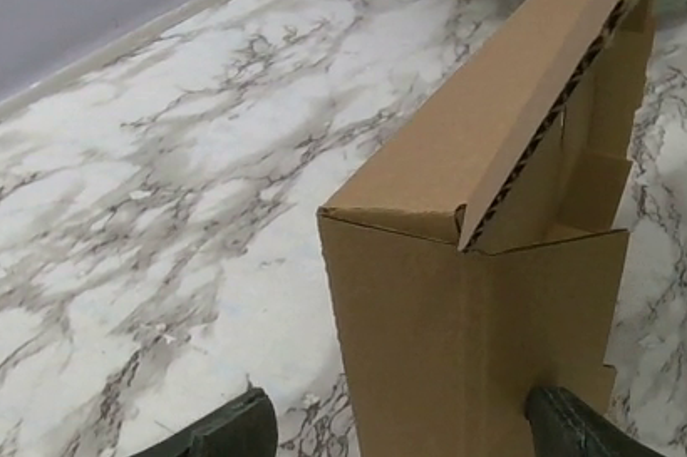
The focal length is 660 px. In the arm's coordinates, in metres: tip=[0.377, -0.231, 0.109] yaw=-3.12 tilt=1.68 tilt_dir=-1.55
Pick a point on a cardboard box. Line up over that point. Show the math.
Cardboard box: at (475, 253)
Where the gripper would land: (406, 434)
Offset right in the picture ≈ 0.016 m
Offset up in the picture ≈ 0.004 m
Picture right, in the arm's axes = (cos(yaw), sin(yaw)) = (cos(-3.12), sin(-3.12)) = (-1.000, -0.022)
Picture up, in the arm's axes = (-sin(yaw), cos(yaw)) = (0.022, -1.000)
Move = offset right × picture right + offset up × picture up = 0.016 × (-1.000, -0.022) + 0.004 × (0.022, -1.000) = (-0.016, -0.004) m
New position = tip + move = (0.377, -0.231) + (-0.016, -0.004) = (0.361, -0.235) m
Distance to move = √((-0.016)² + (-0.004)²) = 0.016 m
Lined up to begin with (within 0.02 m)? 0.016 < 0.02, so yes
